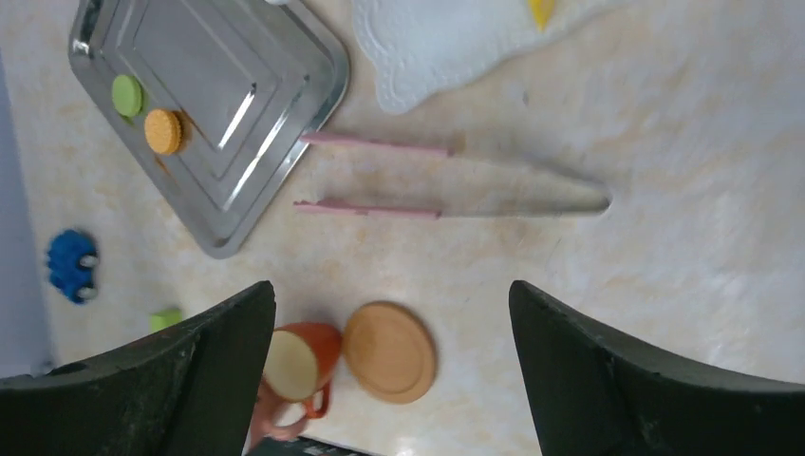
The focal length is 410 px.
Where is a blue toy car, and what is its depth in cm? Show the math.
Pixel: (71, 252)
Endpoints: (47, 266), (94, 267)
Size in the image = sqrt((94 - 47)^2 + (267 - 266)^2) = 47 px
Actual size ≈ 5.9 cm
Depth = focal length * actual size / size in the image = 410 * 5.9 / 47 = 51.5 cm
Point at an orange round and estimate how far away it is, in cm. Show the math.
Pixel: (389, 351)
Endpoints: (359, 309), (421, 395)
Size in the image = sqrt((421 - 359)^2 + (395 - 309)^2) = 106 px
Actual size ≈ 9.0 cm
Depth = focal length * actual size / size in the image = 410 * 9.0 / 106 = 34.8 cm
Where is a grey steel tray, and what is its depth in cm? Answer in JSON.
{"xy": [238, 62], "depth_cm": 38.7}
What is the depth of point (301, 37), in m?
0.35
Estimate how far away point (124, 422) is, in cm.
6.6
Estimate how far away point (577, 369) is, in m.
0.09
